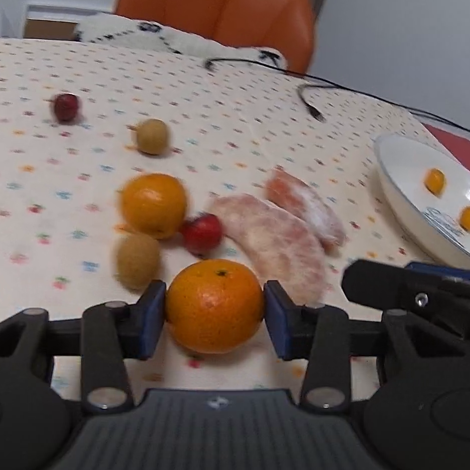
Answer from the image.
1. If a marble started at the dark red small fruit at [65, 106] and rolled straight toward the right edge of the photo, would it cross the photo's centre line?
yes
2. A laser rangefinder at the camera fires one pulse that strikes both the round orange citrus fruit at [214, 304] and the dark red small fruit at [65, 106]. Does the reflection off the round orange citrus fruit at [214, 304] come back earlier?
yes
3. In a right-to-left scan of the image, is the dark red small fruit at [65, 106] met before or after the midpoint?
after
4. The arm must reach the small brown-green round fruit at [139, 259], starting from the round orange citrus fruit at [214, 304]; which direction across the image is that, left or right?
left
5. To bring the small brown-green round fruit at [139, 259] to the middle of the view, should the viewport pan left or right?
left
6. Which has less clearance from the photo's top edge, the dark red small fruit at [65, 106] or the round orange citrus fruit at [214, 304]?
the dark red small fruit
